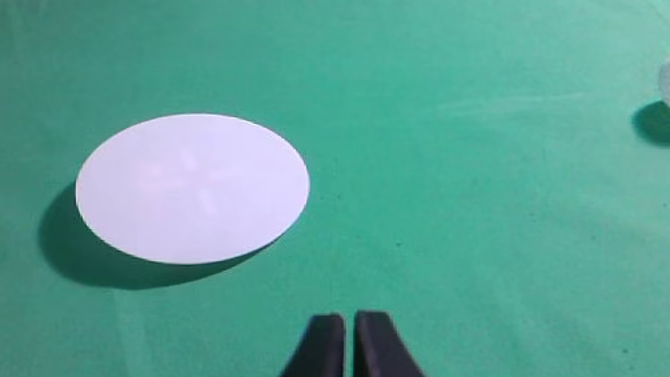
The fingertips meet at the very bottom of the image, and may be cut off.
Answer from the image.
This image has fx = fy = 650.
Operator: What is the remaining forward travel for the fingers to reach the round white plate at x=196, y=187? In millimetres, please.
Robot: 219 mm from the fingertips.
Operator: gripper to the round white plate: go left or go right?
Robot: It's left for the round white plate.
